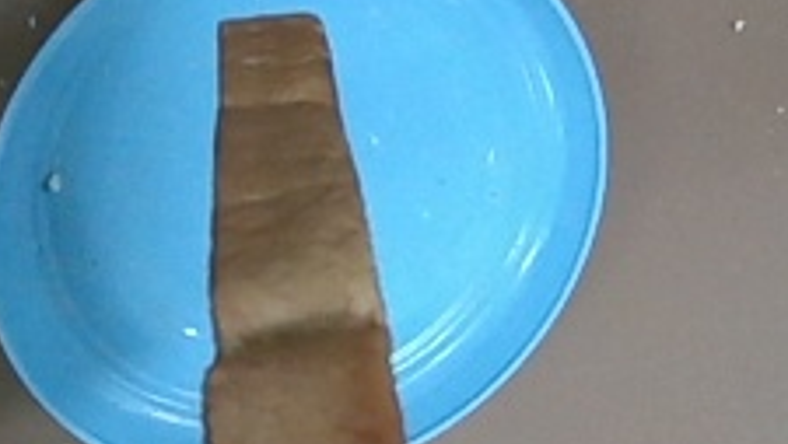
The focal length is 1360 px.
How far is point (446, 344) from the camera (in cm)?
47.1
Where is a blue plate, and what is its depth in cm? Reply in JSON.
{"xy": [499, 138], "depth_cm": 44.6}
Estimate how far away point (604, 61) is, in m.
0.458
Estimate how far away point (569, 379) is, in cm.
51.2
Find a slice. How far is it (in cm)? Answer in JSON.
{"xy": [309, 417], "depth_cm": 12.2}
